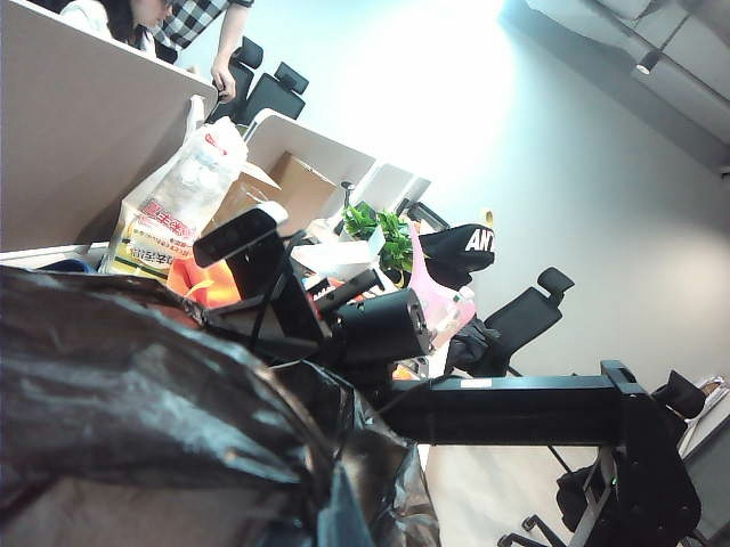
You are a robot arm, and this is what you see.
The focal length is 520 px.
[INFO] nearer the camera, the point at 266,84 or the point at 541,295: The point at 541,295.
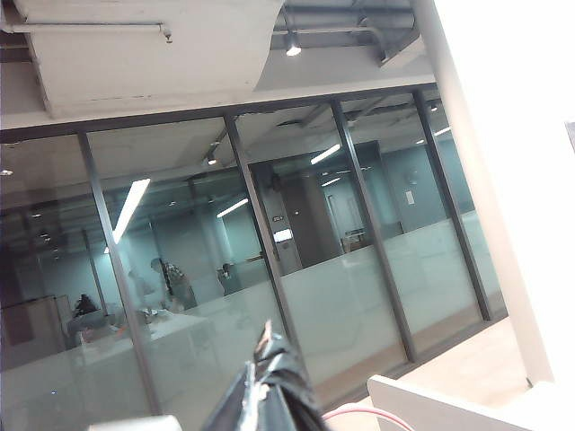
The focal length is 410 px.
[INFO] nearer the camera, the point at 110,86 or the point at 105,13: The point at 105,13.
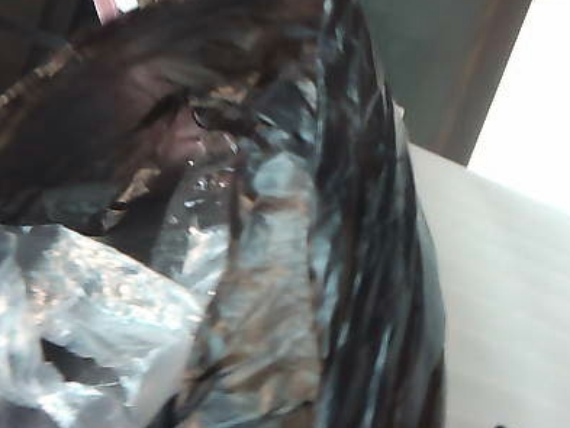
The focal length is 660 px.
[INFO] nearer the camera, the point at 434,121 or the point at 7,393: The point at 7,393.
